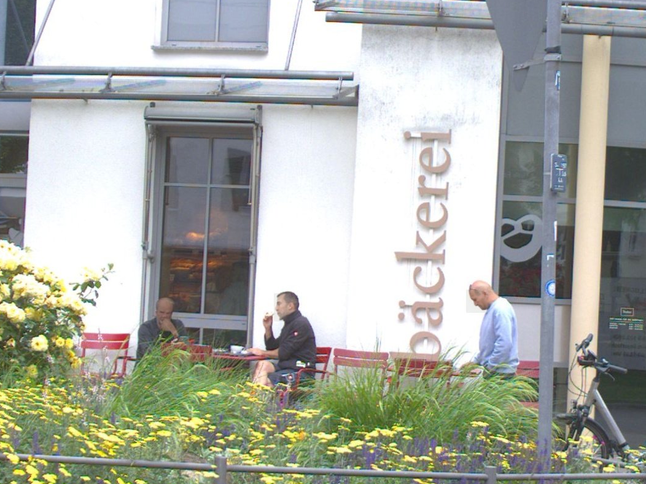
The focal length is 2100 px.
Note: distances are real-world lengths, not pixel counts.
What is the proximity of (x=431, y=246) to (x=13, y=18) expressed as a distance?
5242 mm

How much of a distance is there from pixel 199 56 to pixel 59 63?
4.81ft

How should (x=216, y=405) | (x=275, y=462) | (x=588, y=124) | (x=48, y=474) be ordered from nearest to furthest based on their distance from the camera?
(x=48, y=474) → (x=275, y=462) → (x=216, y=405) → (x=588, y=124)

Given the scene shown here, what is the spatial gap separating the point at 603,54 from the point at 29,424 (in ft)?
32.7

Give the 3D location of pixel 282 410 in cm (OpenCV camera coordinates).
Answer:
(-24, 101, 1268)

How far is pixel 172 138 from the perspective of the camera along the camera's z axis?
19781 mm

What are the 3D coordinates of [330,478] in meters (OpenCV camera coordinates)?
(0.04, 1.21, 10.79)

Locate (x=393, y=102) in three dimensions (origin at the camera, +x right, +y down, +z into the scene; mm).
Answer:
(644, -1255, 19049)

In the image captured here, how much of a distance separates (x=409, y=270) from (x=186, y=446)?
28.9 ft

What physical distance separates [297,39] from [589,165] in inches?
116

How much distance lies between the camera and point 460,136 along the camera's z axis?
18982 mm

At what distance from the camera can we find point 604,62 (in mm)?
19247

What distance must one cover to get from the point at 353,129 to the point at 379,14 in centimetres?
108

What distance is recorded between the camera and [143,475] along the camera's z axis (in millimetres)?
10445

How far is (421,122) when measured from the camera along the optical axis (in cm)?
1902

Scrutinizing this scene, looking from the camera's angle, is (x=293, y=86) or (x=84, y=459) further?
(x=293, y=86)

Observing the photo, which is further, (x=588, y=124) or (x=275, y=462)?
(x=588, y=124)

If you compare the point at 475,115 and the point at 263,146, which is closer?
the point at 475,115

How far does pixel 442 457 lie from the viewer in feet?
36.2

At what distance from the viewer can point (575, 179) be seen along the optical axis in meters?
19.5

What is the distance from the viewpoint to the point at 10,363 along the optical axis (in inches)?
517

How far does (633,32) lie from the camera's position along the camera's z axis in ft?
61.8

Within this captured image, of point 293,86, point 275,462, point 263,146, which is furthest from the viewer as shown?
point 263,146
